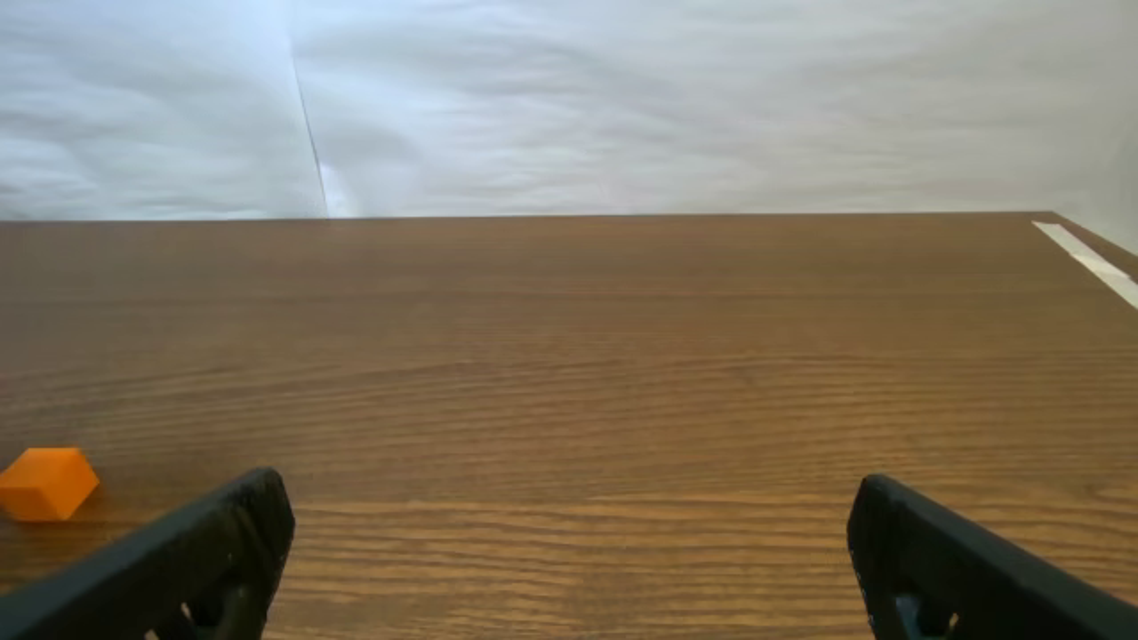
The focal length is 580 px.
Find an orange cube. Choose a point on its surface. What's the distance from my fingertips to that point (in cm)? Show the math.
Where the fingertips would meet: pixel (568, 505), depth ≈ 9.9 cm
Orange cube: pixel (50, 480), depth ≈ 29.3 cm
Ahead = object depth − fingertip depth = 29.3 − 9.9 = 19.4 cm
Right of the fingertips ≈ -26.1 cm
Down from the fingertips ≈ 4.8 cm
Straight-line distance = √(ahead² + right² + down²) = √(19.4² + (-26.1)² + 4.8²) = 32.9 cm
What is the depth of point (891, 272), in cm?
52.8
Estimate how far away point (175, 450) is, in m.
0.344
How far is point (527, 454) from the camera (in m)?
0.342
